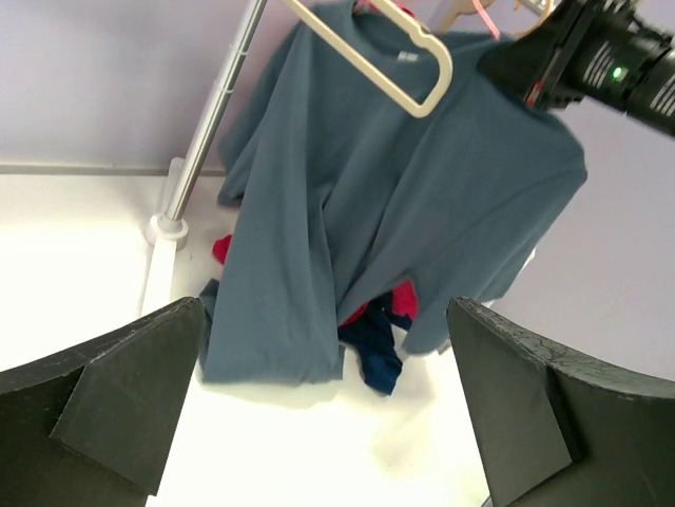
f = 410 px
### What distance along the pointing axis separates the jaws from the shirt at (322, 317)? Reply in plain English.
About 19.1 cm along the axis.

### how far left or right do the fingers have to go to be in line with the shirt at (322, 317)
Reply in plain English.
Something like 1.7 cm left.

